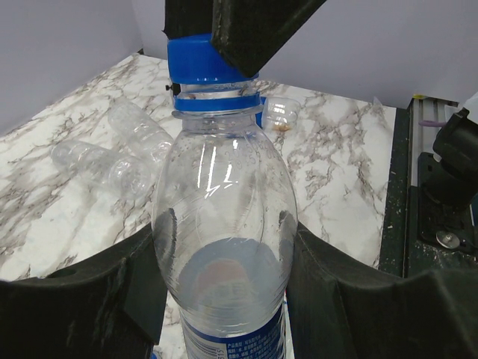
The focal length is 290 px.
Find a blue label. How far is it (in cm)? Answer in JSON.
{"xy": [264, 343], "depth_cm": 11.2}
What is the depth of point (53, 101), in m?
0.651
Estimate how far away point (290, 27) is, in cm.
7.8
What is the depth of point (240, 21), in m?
0.073
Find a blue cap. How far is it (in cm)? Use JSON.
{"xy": [195, 63], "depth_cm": 8.5}
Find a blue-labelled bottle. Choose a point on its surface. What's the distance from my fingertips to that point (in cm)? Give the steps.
Where the fingertips would meet: at (228, 220), depth ≈ 14.9 cm
Blue-labelled bottle: at (225, 213), depth ≈ 9.4 cm
Ahead = object depth − fingertip depth = 9.4 − 14.9 = -5.5 cm
Right of the fingertips ≈ 0.1 cm
Down from the fingertips ≈ -0.9 cm
Distance = √(ahead² + right² + down²) = √((-5.5)² + 0.1² + (-0.9)²) = 5.6 cm
